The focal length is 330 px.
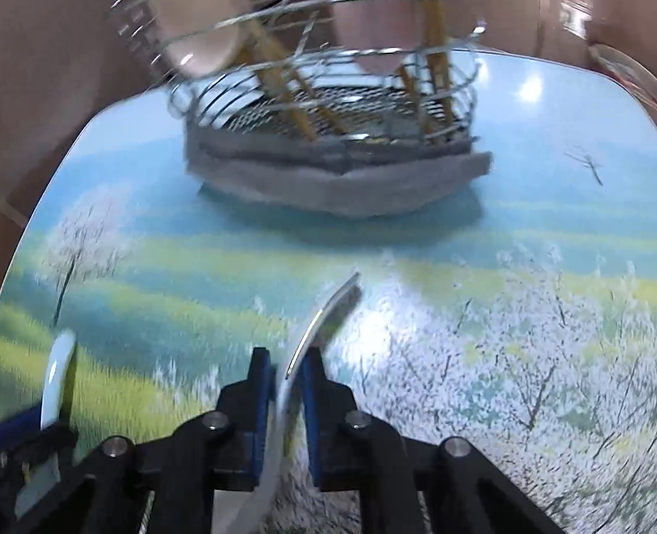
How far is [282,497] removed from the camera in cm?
14.4

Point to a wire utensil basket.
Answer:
(329, 88)

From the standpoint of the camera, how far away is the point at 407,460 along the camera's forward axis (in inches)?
2.47

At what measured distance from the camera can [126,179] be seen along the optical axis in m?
0.227

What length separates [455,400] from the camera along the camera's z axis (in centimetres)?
15.7

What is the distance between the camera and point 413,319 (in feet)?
0.594

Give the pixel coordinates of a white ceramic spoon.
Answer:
(326, 314)

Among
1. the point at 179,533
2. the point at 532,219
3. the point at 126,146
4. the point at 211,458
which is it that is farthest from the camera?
the point at 126,146

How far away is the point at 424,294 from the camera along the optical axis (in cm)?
18.6

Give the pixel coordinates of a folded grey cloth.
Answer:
(339, 178)

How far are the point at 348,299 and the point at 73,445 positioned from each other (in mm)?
192

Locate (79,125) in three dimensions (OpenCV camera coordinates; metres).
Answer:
(-0.281, -0.168, 0.269)

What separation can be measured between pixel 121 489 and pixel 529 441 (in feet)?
0.609

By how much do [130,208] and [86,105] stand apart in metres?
0.198

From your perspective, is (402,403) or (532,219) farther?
(532,219)

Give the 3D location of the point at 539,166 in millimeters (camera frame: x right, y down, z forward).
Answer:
(167, -77, 208)

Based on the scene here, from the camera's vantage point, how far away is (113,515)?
0.039 metres

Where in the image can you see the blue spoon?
[57, 380]

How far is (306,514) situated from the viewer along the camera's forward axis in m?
0.140

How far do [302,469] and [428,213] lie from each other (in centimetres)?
17.4

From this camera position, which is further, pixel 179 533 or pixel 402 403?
pixel 402 403
